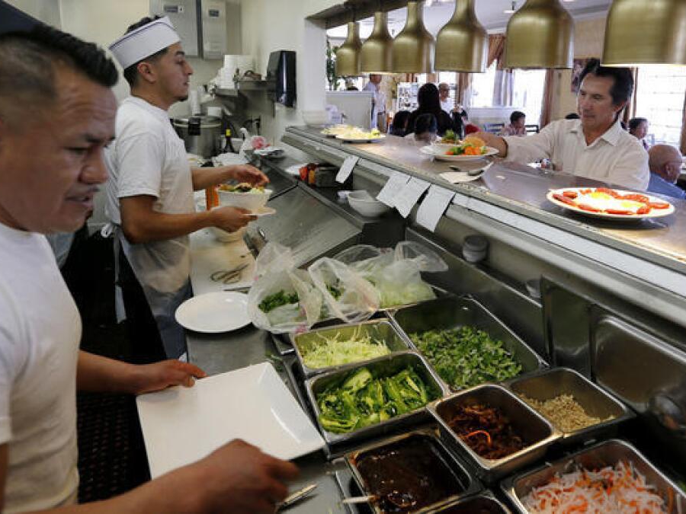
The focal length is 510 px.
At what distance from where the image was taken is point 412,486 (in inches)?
48.0

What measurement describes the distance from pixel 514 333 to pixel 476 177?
24.2 inches

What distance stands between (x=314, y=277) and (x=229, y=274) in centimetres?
80

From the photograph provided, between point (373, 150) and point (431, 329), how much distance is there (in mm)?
1182

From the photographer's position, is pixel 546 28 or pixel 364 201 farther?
pixel 364 201

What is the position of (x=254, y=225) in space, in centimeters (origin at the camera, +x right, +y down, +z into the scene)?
(-57, -20, 328)

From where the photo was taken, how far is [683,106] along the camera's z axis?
30.8 feet

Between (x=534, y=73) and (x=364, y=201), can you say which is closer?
(x=364, y=201)

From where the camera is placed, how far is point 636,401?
1247 mm

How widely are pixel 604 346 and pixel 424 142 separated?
7.44 ft

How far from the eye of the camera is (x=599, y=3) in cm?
912

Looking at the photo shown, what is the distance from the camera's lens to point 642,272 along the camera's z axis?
1188 millimetres

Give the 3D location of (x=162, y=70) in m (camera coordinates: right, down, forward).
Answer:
(-0.85, -0.88, 2.43)

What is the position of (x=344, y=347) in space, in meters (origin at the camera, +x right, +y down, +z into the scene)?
(0.01, 0.32, 1.77)

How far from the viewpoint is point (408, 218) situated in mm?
2591

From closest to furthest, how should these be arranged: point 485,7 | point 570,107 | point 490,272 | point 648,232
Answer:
1. point 648,232
2. point 490,272
3. point 485,7
4. point 570,107

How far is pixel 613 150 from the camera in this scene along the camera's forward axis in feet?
9.88

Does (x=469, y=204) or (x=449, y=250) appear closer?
(x=469, y=204)

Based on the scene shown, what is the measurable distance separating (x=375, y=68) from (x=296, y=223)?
101 centimetres

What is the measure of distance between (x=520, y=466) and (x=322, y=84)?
13.1 feet

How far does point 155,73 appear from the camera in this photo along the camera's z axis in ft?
7.96

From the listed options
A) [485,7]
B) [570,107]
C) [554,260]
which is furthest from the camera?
[570,107]

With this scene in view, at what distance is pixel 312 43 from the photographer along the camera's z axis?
4428 millimetres
